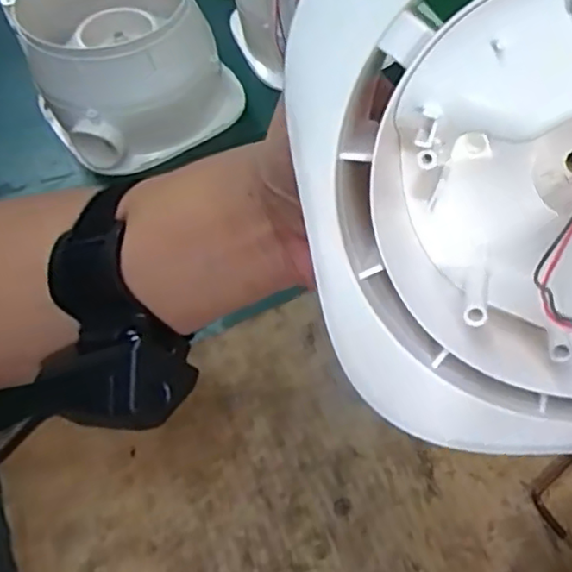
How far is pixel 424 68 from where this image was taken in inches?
5.14

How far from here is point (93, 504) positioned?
37.6 cm

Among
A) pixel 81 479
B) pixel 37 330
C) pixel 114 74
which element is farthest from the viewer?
pixel 114 74

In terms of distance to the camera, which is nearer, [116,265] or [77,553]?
[116,265]

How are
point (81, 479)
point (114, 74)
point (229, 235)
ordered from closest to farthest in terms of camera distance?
point (229, 235) → point (81, 479) → point (114, 74)

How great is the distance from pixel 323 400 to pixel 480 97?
279 millimetres

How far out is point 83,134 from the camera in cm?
48.2

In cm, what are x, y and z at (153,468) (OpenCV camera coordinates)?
(-6.6, 9.6, 38.0)

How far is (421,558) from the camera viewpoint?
0.336m

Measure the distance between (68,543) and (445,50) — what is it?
33.1cm

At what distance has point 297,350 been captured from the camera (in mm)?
404

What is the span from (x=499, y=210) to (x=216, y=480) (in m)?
0.257

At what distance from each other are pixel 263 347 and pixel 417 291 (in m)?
0.251

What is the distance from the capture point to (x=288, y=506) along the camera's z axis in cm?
36.1

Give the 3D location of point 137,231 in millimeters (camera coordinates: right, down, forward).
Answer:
(-60, -25, 286)

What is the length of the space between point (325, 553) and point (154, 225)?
19.2 cm

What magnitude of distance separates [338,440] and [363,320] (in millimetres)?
223

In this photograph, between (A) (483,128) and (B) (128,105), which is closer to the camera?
(A) (483,128)

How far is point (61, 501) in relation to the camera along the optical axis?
38.0 cm

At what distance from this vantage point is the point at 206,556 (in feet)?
1.161

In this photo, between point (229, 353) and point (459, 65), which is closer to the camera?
point (459, 65)

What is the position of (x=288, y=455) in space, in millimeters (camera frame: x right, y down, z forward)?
(5, 93, 373)

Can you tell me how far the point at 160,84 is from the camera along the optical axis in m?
0.453
